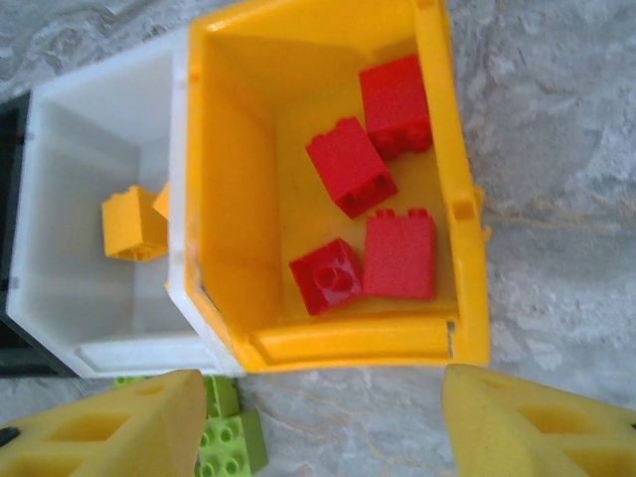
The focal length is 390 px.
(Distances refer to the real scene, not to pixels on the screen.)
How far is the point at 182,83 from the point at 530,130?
7.15 inches

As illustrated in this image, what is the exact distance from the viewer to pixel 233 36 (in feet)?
0.643

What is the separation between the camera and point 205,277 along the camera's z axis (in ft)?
0.550

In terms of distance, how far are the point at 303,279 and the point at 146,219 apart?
120 mm

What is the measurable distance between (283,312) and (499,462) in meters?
0.171

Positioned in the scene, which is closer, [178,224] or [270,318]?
[178,224]

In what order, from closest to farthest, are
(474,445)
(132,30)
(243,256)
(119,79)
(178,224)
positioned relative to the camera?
1. (474,445)
2. (178,224)
3. (243,256)
4. (119,79)
5. (132,30)

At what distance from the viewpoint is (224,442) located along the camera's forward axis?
0.209 metres

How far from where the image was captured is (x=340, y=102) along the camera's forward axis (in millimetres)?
244

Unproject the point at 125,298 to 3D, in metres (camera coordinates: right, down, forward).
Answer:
(-0.136, 0.042, 0.271)

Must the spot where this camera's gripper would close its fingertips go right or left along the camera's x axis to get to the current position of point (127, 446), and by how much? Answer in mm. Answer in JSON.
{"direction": "left", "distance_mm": 31}

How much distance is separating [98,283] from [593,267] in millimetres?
285

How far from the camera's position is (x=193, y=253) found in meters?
0.169

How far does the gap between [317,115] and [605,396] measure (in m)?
0.211

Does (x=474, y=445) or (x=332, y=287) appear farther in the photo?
(x=332, y=287)

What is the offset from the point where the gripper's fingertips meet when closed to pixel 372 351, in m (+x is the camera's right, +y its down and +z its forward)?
(0.023, 0.016, 0.084)

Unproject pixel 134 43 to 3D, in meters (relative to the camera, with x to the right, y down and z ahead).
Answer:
(-0.161, -0.171, 0.335)

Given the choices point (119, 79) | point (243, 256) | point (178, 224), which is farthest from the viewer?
point (119, 79)

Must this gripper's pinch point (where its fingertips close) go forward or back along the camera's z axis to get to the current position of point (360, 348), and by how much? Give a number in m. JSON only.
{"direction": "forward", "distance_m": 0.085}

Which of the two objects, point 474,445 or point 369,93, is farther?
point 369,93

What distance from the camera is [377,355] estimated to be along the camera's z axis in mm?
178

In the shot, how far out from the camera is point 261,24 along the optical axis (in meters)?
0.191

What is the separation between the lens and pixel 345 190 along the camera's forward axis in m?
0.197

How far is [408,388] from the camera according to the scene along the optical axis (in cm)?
20.2

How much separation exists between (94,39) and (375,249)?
34.8 centimetres

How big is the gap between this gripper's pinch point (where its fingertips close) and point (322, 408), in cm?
13.7

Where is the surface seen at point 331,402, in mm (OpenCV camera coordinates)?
(7, 92, 216)
